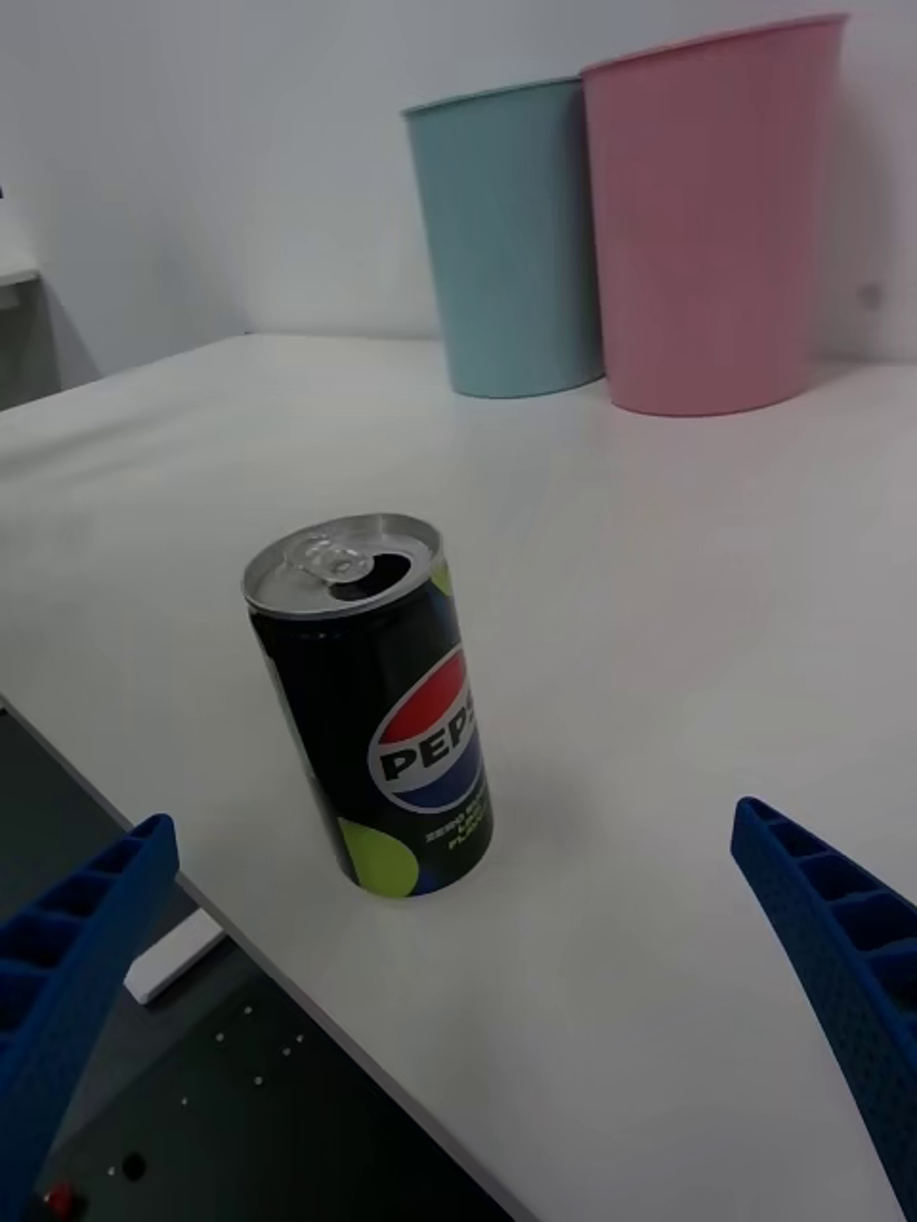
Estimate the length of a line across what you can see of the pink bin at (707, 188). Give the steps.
Actual size ≈ 14.3 cm
Edge pixels: (597, 228), (819, 211)
Size in pixels = √((819 − 597)² + (228 − 211)²) = 223 px
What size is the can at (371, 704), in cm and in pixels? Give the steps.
Actual size ≈ 11.1 cm
Edge pixels: (332, 520), (413, 895)
Size in pixels = √((413 − 332)² + (895 − 520)²) = 384 px
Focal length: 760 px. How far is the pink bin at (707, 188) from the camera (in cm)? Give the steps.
Distance = focal length × actual size ÷ size in pixels = 760 × 14.3 ÷ 223 = 48.7 cm
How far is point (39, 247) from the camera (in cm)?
148.3
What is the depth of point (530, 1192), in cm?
15.4
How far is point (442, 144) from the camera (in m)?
0.550
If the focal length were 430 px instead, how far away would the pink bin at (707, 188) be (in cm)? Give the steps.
Distance = focal length × actual size ÷ size in pixels = 430 × 14.3 ÷ 223 = 27.6 cm
